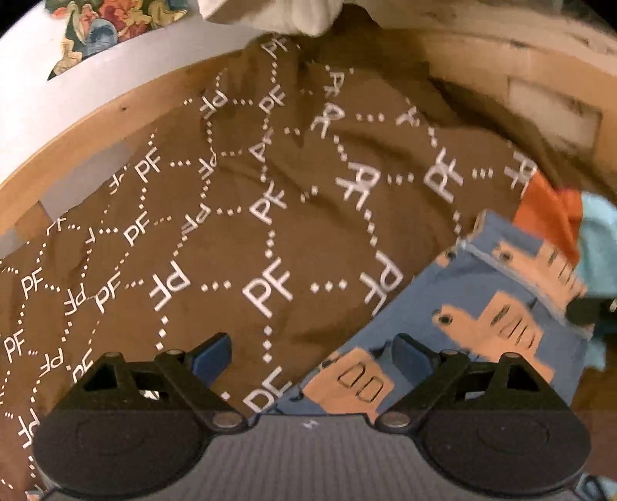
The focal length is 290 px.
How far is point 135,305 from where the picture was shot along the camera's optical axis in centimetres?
17.8

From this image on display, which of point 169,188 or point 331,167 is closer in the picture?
point 331,167

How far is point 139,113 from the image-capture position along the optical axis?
0.906 feet

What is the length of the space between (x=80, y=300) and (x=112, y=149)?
0.193 metres

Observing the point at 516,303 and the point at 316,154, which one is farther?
the point at 316,154

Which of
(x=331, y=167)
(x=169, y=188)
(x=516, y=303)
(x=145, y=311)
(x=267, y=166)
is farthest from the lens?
(x=169, y=188)

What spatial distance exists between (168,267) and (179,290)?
0.94 inches

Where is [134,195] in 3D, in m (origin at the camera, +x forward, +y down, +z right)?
(0.254, -0.075, -0.187)

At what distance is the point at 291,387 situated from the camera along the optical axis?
16.1cm

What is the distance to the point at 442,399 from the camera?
63 millimetres

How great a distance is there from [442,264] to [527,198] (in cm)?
9.7

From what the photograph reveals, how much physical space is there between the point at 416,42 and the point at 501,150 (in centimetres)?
26.6

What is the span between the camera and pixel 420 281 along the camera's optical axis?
0.575 feet

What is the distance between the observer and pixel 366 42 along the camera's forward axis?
263mm

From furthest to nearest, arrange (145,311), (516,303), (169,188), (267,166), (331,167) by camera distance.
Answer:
(169,188), (267,166), (331,167), (145,311), (516,303)

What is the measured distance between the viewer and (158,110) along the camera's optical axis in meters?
0.291

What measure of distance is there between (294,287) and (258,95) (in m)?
0.224

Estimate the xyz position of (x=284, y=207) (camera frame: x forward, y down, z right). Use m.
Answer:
(0.213, -0.045, -0.021)

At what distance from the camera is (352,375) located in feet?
0.511

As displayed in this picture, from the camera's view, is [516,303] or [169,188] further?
[169,188]

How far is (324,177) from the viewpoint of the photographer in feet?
0.654

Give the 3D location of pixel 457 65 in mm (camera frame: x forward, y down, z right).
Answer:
(292, -288, 208)

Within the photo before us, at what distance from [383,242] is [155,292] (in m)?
0.162
